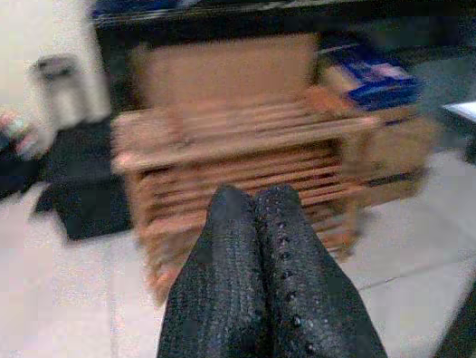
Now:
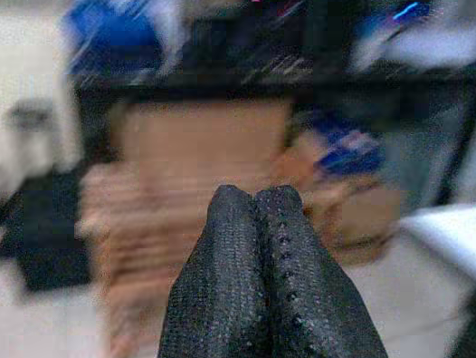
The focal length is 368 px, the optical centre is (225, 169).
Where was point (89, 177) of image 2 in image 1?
[118, 119]
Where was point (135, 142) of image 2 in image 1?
[160, 83]
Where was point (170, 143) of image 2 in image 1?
[195, 82]
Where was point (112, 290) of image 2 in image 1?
[151, 226]
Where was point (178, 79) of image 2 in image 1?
[199, 12]
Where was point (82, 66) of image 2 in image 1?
[101, 11]
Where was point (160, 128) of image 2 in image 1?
[184, 66]
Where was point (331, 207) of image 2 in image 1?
[364, 135]
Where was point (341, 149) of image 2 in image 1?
[371, 81]
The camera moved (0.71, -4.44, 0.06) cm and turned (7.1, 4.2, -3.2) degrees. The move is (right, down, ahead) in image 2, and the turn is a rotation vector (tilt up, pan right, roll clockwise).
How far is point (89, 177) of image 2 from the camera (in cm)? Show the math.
Same point in image 1: (118, 119)
Lens distortion: small
Without the rotation = (118, 119) rotated by (-7.1, -4.2, 3.2) degrees = (91, 158)
Disparity in y = 158 - 177 = -19 px
Pixels from centre = 158 - 169 = -11 px
Depth = (focal length * move down - pixels from centre * move ahead) / disparity = (368 * (-4.44) - (-11) * 0.06) / (-19) = (-1633.92 - (-0.66)) / (-19) = -1633.26 / (-19) = 86.0 cm
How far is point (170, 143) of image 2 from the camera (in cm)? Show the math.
Same point in image 1: (195, 82)
Lens distortion: small
Without the rotation = (195, 82) rotated by (-7.1, -4.2, 3.2) degrees = (172, 126)
Disparity in y = 126 - 143 = -17 px
Pixels from centre = 126 - 169 = -43 px
Depth = (focal length * move down - pixels from centre * move ahead) / disparity = (368 * (-4.44) - (-43) * 0.06) / (-17) = (-1633.92 - (-2.58)) / (-17) = -1631.34 / (-17) = 96.0 cm
